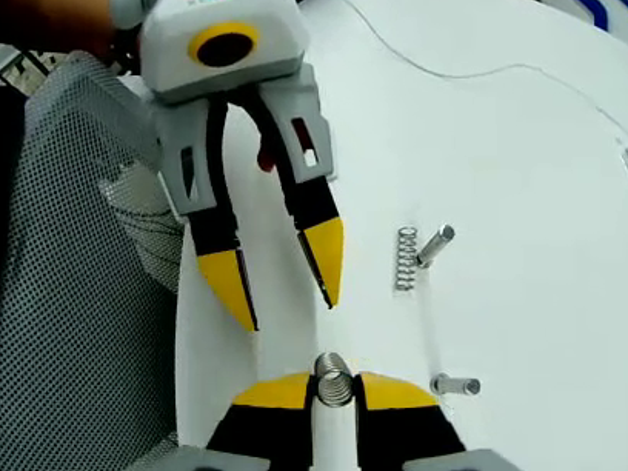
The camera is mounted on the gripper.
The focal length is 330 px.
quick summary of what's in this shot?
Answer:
Two yellow-tipped grippers are working over a white table with small metal parts on it, and the one at the bottom edge is holding a coiled part.
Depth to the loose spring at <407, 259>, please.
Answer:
Approx. 257 mm.
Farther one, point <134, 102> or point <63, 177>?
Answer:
Point <134, 102>.
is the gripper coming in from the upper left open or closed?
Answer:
It's open, with a clear gap between its fingertips.
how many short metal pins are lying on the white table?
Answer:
There are two metal pins on the table.
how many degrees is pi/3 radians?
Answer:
It's 60 degrees.
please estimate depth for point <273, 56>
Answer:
Approx. 128 mm.
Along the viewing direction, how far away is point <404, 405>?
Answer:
Approx. 80 mm.
